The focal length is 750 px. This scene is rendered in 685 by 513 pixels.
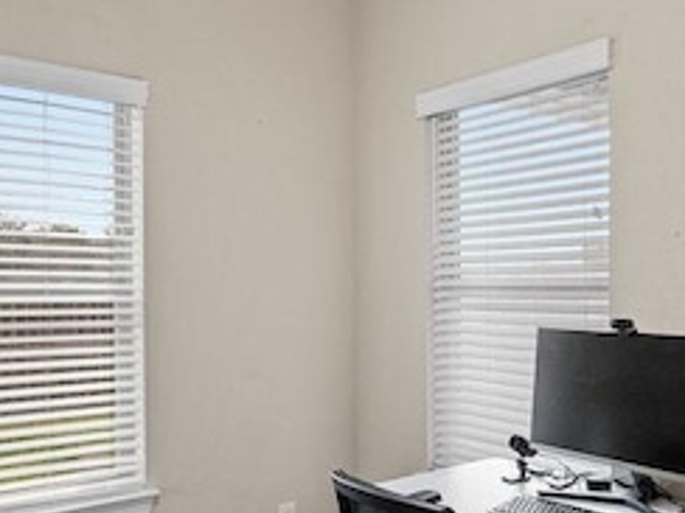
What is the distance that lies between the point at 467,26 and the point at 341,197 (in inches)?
36.9

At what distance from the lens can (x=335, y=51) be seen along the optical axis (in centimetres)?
349

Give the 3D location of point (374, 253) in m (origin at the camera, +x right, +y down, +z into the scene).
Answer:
(0.16, 0.00, 3.37)

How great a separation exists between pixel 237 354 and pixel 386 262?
29.3 inches

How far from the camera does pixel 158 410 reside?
295 cm

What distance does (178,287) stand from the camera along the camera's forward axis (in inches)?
119

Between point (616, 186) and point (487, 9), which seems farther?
point (487, 9)

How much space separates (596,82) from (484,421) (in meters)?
1.29

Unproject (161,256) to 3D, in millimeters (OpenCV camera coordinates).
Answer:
(-663, 17, 2993)

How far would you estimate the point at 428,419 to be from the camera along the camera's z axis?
305 centimetres

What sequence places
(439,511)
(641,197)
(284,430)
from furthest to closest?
(284,430) > (641,197) > (439,511)

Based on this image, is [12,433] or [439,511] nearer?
[439,511]

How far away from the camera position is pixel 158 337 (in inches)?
117

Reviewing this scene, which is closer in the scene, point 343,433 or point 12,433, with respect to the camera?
point 12,433

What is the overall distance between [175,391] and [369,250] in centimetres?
103

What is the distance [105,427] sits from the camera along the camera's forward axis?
113 inches

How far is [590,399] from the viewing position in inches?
83.4

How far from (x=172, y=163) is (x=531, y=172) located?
4.47 ft

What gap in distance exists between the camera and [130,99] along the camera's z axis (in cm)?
295

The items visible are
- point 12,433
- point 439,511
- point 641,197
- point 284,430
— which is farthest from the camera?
point 284,430

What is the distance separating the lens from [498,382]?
9.11ft

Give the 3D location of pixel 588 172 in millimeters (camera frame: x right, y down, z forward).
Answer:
(820, -271, 2444)

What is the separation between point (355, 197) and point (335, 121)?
1.12 feet
